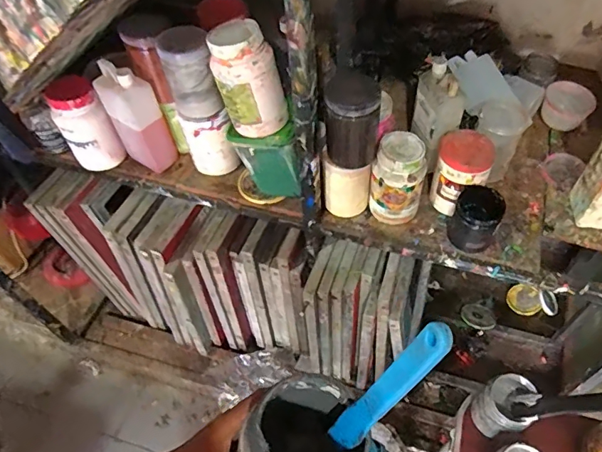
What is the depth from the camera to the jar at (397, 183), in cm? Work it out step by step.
Edge pixels: (408, 131), (387, 224)
True span parallel to the image plane ≈ 18.0 cm
Span in the image = √((408 - 387)² + (224 - 131)²) = 95 px
Focal length ≈ 460 px
Distance = focal length × true span / span in the image = 460 × 18.0 / 95 = 87.2 cm
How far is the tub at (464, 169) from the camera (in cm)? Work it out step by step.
Edge pixels: (468, 129), (450, 216)
True span parallel to the image plane ≈ 17.3 cm
Span in the image = √((468 - 450)² + (216 - 129)²) = 89 px
Distance = focal length × true span / span in the image = 460 × 17.3 / 89 = 89.4 cm
